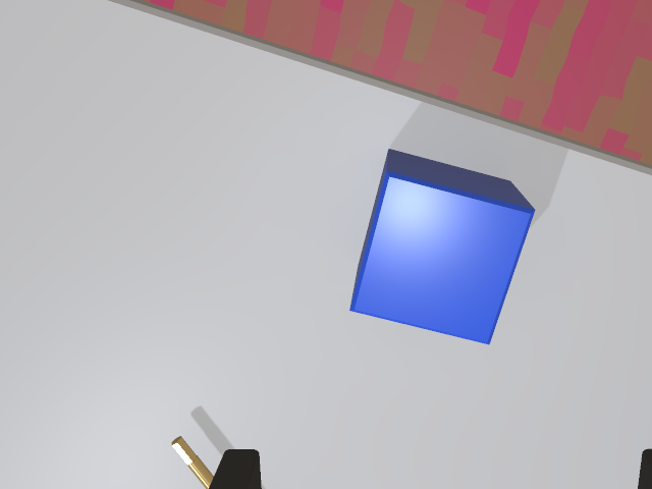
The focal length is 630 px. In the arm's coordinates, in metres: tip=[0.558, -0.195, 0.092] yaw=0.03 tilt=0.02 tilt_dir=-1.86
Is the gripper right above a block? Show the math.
Block: pixel (440, 248)
Going straight down, the gripper lands at: (429, 311)
Error right in the image ≈ 0.003 m
Error up in the image ≈ 0.020 m
Image right, in the arm's axes = (cos(yaw), sin(yaw)) = (cos(0.03), sin(0.03)) = (1.000, 0.030)
Image up, in the arm's axes = (-sin(yaw), cos(yaw)) = (-0.030, 1.000)
Move = error right * image right + error up * image up = 0.003 * (1.000, 0.030) + 0.020 * (-0.030, 1.000) = (0.002, 0.020) m
New position = tip + move = (0.558, -0.195) + (0.002, 0.020) = (0.560, -0.175) m
Distance to move = sqrt(0.002^2 + 0.020^2) = 0.02010 m
Lined up (within 0.02 m)? 0.02010 >= 0.02, so no
